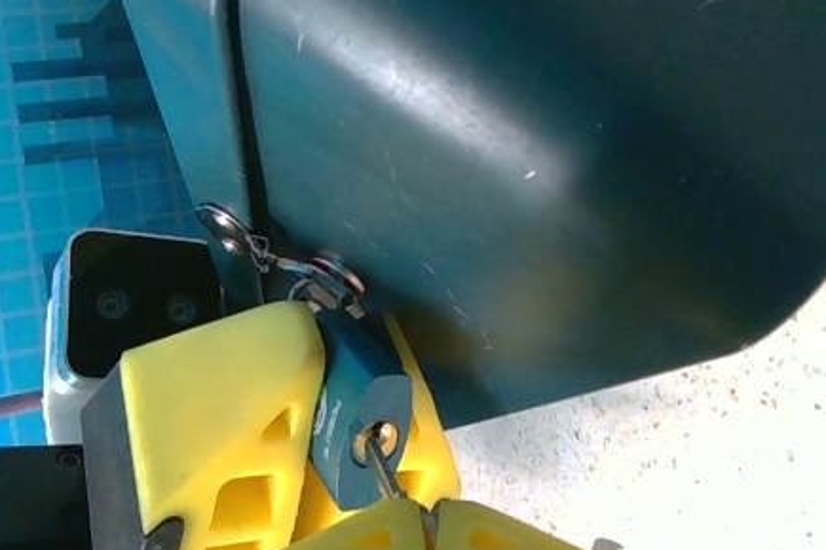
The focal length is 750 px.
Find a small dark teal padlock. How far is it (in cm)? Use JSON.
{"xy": [367, 385], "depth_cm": 11.0}
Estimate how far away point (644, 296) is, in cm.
6.5
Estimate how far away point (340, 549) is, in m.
0.077
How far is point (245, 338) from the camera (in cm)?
12.2
